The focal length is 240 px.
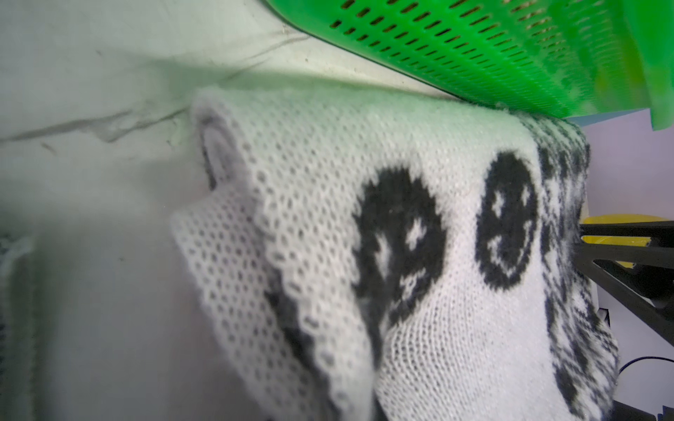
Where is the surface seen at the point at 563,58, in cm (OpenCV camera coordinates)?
(13.2, -8.0, 13.4)

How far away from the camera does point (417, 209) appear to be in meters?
0.084

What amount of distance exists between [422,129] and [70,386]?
0.129m

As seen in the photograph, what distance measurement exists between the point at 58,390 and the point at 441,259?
122 millimetres

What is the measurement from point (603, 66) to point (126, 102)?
249 mm

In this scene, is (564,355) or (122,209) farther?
(564,355)

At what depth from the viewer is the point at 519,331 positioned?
0.438 ft

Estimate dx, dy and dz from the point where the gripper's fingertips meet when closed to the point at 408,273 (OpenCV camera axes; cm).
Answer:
(2.6, -2.9, -1.2)

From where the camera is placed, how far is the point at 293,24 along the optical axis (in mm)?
105

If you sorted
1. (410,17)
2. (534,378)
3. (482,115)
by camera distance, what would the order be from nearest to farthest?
(410,17) → (482,115) → (534,378)

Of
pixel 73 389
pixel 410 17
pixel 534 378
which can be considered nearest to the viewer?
pixel 73 389

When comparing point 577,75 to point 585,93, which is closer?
point 577,75

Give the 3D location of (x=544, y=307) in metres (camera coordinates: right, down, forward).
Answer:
(0.140, 0.063, 0.156)

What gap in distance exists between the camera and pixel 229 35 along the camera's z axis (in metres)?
0.094

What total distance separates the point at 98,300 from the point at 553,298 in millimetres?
249

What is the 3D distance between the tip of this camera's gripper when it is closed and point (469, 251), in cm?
6.9

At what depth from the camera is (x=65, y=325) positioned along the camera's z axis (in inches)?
2.50

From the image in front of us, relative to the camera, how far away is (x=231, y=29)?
9.4 centimetres

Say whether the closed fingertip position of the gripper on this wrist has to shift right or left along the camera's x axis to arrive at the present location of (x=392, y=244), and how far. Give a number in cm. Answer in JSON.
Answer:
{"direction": "right", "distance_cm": 1.9}

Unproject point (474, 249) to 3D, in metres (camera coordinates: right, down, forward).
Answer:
(0.064, 0.018, 0.108)

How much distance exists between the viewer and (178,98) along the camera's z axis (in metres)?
0.083

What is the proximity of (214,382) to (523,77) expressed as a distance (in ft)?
0.738

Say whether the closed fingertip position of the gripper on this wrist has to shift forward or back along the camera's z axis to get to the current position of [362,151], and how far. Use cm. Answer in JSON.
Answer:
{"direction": "back", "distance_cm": 2.5}

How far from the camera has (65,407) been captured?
2.43 inches

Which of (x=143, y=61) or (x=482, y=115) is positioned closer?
(x=143, y=61)

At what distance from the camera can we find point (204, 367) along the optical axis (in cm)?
8.0

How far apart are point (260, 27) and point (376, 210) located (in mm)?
90
